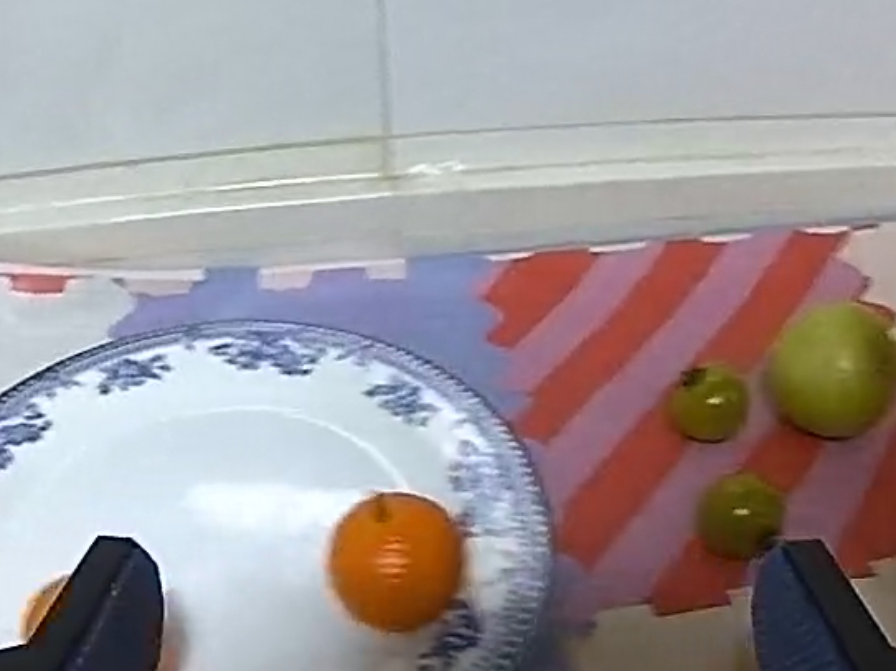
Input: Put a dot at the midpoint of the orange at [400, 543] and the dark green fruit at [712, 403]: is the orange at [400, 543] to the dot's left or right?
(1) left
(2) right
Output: 1
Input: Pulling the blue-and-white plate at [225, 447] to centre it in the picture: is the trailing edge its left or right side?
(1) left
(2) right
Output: 1
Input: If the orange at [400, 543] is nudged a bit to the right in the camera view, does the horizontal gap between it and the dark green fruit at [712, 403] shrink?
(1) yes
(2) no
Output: 1
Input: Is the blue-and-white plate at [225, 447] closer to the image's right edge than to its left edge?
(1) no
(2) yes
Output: 1
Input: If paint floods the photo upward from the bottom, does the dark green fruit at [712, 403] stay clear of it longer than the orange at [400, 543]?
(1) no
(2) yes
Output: 2
